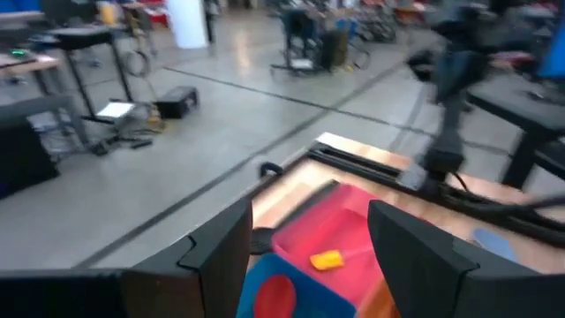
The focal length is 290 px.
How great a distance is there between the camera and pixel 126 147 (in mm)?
2781

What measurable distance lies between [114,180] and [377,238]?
104.04 inches

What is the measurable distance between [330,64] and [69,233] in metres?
3.946

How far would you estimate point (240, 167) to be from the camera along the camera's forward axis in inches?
95.91

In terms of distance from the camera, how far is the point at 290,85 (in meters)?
4.169

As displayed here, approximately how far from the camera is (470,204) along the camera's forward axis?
2.238ft

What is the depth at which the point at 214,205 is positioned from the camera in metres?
2.027

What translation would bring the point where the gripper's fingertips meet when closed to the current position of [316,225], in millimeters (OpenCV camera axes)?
(62, 127, 544)

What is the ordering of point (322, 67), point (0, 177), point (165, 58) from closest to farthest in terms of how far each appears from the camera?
1. point (0, 177)
2. point (322, 67)
3. point (165, 58)

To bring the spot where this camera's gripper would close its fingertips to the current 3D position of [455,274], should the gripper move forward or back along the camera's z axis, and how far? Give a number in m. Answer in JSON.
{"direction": "back", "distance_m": 0.050}

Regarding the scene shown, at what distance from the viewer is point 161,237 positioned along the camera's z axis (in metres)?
1.785

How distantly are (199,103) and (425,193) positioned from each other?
11.085 ft

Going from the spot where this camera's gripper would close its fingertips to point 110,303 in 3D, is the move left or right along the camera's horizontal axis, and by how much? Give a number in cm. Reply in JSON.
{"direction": "left", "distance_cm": 3.3}

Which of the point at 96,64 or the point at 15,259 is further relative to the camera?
the point at 96,64

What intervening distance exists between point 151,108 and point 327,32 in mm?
2724

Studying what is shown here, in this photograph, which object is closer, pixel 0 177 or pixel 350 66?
pixel 0 177

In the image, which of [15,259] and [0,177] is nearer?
[15,259]

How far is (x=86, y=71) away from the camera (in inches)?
179.68

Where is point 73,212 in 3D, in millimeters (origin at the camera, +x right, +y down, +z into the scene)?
(-1496, 359, 2004)

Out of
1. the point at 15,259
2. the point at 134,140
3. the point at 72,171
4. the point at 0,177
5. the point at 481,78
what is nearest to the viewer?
the point at 481,78

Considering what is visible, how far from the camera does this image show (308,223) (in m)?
0.630

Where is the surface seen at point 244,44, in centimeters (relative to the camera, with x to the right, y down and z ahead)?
(-84.9, -249.0, 606.6)

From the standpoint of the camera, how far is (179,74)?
4736 mm

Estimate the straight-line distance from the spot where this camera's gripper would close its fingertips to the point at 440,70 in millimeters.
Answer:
430

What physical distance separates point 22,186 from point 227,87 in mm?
2597

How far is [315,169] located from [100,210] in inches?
72.21

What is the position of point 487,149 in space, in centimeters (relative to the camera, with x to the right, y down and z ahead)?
(187.4, -11.0, 261.6)
